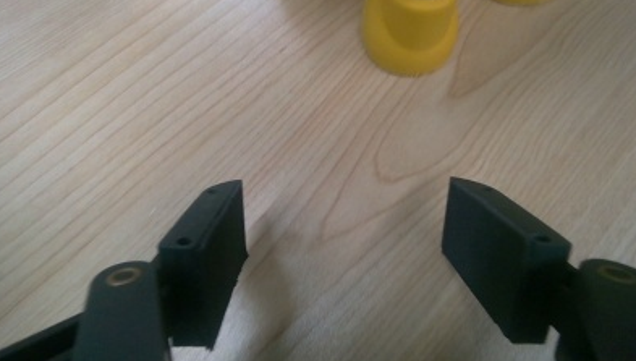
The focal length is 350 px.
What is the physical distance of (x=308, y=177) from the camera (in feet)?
0.40

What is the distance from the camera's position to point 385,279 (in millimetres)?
107

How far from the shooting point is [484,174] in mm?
118

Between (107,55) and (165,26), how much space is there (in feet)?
0.09

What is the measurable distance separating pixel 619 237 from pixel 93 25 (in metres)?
0.22

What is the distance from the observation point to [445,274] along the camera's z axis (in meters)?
0.11

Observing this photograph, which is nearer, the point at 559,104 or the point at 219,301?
the point at 219,301

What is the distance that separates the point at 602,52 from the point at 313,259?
133mm

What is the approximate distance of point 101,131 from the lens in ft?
0.45

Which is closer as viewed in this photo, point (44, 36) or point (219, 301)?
point (219, 301)

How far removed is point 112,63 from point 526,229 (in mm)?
163

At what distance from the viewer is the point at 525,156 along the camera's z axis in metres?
0.12

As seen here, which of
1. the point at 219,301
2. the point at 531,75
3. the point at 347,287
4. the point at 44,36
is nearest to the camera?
the point at 219,301

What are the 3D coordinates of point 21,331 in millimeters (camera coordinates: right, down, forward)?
(-95, 48, 109)

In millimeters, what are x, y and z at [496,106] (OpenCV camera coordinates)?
(64, -27, 128)

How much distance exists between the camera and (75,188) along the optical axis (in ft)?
0.41

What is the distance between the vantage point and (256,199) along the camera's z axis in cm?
12.0

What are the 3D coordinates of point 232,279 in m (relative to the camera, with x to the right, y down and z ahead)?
(-0.021, 0.024, 0.084)

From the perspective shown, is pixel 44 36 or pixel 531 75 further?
pixel 44 36

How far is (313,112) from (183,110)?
5.1 centimetres

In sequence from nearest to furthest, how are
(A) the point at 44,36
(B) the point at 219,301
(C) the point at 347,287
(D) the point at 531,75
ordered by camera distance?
(B) the point at 219,301, (C) the point at 347,287, (D) the point at 531,75, (A) the point at 44,36

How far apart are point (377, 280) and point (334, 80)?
0.08 meters

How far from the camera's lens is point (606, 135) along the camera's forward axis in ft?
0.40
